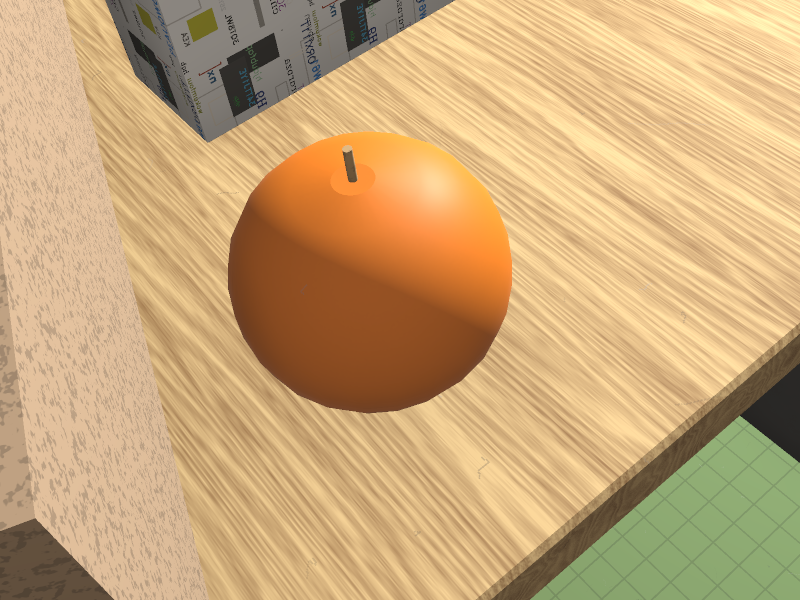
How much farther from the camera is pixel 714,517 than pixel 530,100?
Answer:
620 mm.
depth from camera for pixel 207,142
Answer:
349 mm.
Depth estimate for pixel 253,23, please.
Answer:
330 mm.
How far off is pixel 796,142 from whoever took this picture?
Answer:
320 mm.
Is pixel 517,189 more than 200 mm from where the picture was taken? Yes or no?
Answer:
Yes.
